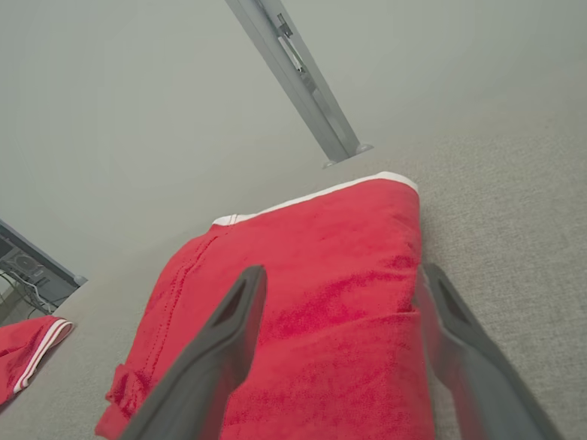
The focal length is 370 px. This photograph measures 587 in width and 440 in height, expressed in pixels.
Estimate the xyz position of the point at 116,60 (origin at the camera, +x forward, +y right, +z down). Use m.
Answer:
(0.741, -0.324, -0.295)

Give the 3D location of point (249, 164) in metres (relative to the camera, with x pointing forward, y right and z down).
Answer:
(0.818, -0.092, -0.117)

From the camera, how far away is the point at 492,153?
0.25 m

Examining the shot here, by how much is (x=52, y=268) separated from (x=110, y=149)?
3.404 feet

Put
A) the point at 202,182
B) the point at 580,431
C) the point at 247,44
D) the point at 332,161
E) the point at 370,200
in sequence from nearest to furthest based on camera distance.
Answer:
the point at 580,431, the point at 370,200, the point at 247,44, the point at 332,161, the point at 202,182

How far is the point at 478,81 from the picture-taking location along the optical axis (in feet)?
1.96

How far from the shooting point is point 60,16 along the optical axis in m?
0.71

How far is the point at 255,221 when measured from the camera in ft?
0.83

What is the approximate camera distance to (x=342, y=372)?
0.431 feet

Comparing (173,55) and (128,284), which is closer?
(128,284)

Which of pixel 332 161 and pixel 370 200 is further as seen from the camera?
pixel 332 161

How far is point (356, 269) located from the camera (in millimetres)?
167

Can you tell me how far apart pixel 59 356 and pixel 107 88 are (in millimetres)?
547

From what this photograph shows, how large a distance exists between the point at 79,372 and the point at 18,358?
0.440ft

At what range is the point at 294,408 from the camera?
5.16 inches

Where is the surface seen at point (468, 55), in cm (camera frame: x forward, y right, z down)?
(57.8, 28.1, -26.5)

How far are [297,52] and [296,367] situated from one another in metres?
0.62

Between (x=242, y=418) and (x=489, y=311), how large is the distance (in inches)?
4.58

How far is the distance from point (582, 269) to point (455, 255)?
61mm

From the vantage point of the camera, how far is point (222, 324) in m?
0.09

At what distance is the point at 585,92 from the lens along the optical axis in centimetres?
24.9

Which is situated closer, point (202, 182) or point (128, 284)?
point (128, 284)

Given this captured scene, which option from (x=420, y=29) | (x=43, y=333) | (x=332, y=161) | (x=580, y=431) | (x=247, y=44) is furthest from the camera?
(x=332, y=161)
